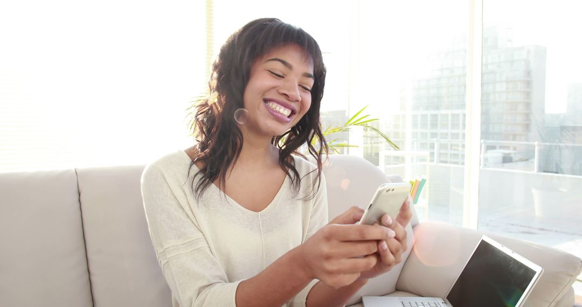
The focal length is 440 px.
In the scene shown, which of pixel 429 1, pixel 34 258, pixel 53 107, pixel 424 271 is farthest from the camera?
pixel 429 1

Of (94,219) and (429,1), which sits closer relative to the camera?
(94,219)

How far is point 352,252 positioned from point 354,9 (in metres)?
4.03

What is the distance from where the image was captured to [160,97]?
310 cm

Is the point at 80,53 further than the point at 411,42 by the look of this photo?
No

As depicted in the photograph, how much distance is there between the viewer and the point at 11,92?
2.55 m

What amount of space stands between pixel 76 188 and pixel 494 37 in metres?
3.23

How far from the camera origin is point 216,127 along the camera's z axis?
1251 millimetres

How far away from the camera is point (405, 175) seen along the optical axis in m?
4.21

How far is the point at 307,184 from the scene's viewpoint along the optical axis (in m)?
1.40

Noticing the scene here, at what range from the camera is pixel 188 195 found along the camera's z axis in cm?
115

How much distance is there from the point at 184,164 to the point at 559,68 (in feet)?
9.55

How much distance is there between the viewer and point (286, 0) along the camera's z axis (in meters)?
4.02

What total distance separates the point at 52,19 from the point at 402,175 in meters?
3.16

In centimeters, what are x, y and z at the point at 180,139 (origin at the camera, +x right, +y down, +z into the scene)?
(-80, -10, 315)

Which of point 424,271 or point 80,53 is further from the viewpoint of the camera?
point 80,53

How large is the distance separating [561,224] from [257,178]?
2.74 m

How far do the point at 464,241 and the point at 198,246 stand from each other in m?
1.09

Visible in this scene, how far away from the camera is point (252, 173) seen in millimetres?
1303

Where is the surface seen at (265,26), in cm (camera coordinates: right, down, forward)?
(-7, -35, 119)

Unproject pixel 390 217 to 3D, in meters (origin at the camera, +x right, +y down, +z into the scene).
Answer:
(0.19, 0.12, 0.85)

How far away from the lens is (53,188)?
4.64 ft

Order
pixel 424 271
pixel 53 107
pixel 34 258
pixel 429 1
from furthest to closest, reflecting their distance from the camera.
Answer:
pixel 429 1, pixel 53 107, pixel 424 271, pixel 34 258
